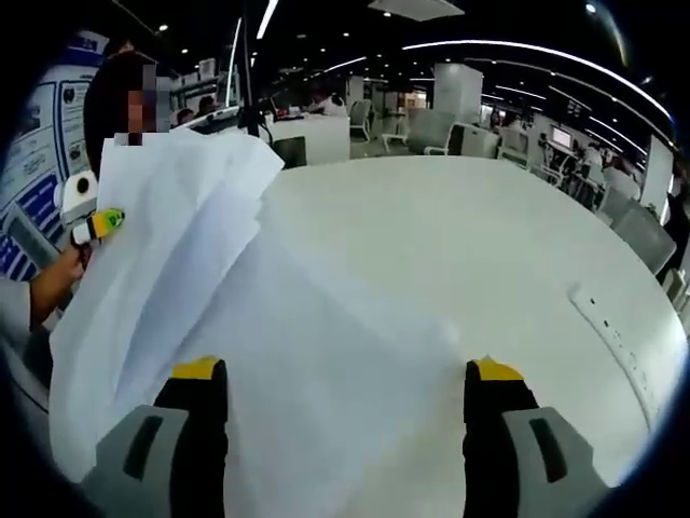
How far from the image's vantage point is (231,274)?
182mm

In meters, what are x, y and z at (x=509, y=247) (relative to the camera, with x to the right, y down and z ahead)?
(0.188, -0.017, 0.211)

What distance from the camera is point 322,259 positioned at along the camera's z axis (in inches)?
7.75

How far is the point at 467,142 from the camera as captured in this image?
2.57 m

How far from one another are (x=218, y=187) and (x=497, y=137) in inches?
144.37

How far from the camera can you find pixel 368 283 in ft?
0.57

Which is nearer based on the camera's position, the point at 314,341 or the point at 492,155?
the point at 314,341

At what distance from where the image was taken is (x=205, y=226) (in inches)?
5.06

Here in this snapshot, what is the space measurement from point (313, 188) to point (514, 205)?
346mm

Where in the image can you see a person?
[113,103]

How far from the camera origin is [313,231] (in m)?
0.23

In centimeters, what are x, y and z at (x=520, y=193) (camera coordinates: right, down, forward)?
(37.4, -14.6, 36.4)

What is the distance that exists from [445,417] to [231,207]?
0.613ft

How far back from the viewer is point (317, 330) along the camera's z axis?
0.14 meters

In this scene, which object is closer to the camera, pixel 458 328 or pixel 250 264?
pixel 458 328

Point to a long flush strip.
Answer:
[625,356]

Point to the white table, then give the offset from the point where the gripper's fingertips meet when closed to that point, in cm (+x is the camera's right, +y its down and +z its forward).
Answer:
[485, 248], offset (13.9, -7.0, 8.2)

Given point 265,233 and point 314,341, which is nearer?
point 314,341

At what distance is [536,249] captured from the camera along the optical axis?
0.21 m

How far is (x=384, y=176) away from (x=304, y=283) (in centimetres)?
27.6
